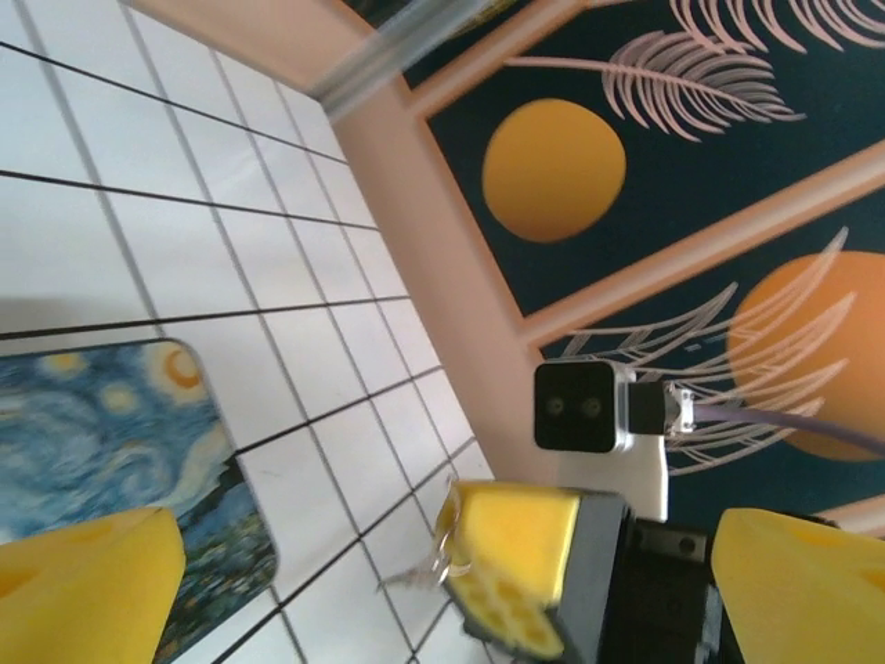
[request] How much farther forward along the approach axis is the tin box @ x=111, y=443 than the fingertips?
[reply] 10.7 centimetres
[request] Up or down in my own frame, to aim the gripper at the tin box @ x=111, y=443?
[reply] Down
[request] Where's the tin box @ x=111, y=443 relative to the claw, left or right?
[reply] Left
